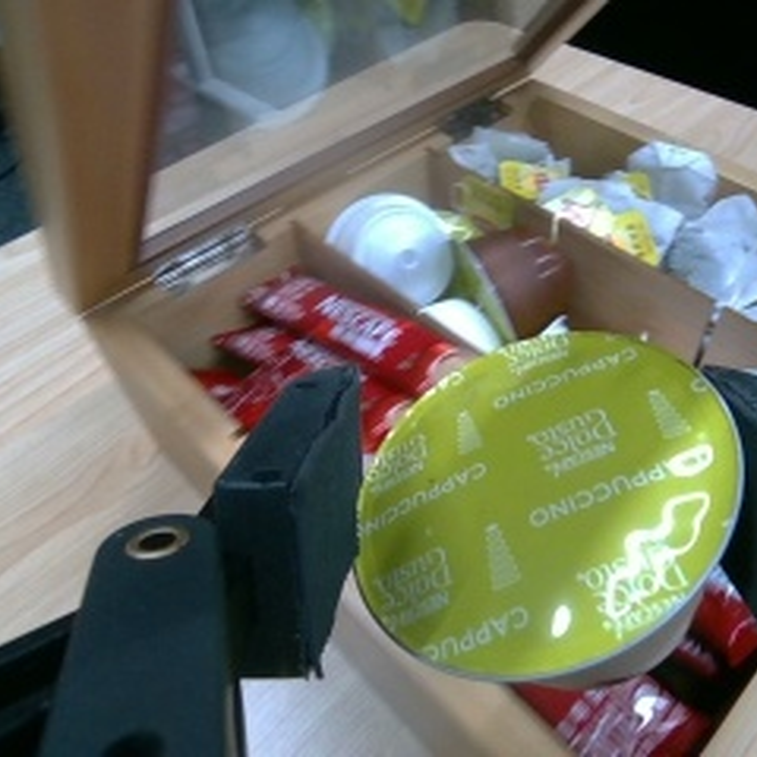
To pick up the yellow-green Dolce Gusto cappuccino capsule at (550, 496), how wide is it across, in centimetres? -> Roughly 4.3 cm.
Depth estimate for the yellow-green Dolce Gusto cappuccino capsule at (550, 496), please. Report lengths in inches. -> Roughly 2.9 in.
